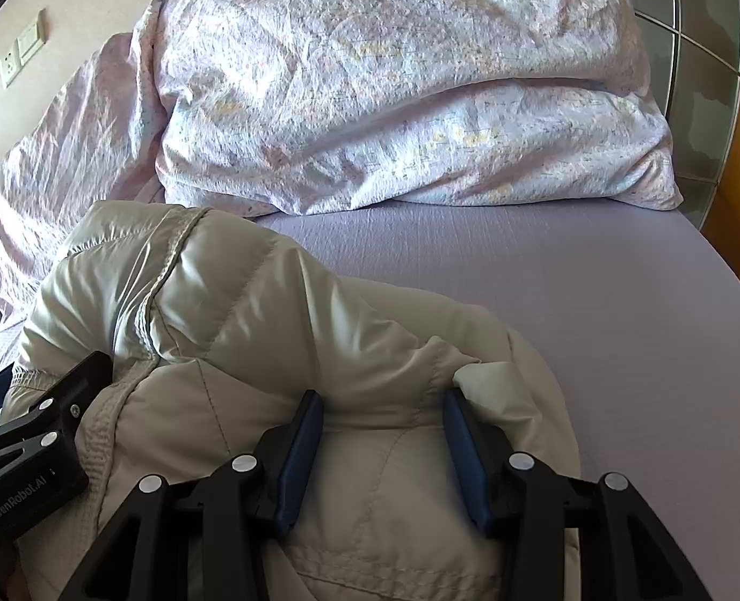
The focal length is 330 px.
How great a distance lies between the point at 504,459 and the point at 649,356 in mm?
162

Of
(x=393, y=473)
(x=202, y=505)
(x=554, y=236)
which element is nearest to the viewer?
(x=202, y=505)

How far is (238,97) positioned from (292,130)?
0.253ft

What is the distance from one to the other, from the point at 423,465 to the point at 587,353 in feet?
0.43

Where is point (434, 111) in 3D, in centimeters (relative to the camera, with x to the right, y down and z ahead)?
(5.5, -16.9, 25.4)

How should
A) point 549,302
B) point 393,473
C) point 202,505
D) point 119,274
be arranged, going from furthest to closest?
point 549,302 → point 119,274 → point 393,473 → point 202,505

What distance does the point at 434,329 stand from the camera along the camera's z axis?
0.13 meters

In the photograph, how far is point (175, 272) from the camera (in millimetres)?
115

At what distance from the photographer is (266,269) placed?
12.1 centimetres

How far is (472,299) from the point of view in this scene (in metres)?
0.21

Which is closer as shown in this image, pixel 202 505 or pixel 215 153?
pixel 202 505

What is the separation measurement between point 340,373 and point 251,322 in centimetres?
3.7

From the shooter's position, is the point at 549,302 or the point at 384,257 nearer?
the point at 549,302

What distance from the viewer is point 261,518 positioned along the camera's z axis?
0.06 meters

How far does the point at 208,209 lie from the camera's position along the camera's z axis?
0.14 meters

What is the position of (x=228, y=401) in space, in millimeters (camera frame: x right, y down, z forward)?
(-49, 34, 102)

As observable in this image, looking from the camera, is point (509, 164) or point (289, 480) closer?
point (289, 480)

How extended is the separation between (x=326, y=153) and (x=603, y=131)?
26.8 centimetres

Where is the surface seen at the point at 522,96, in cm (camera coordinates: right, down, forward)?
(13.3, -18.5, 23.0)

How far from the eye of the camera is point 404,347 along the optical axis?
0.380ft

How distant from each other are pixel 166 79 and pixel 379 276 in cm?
32.8

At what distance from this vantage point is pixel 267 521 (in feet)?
0.19

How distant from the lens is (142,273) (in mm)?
116
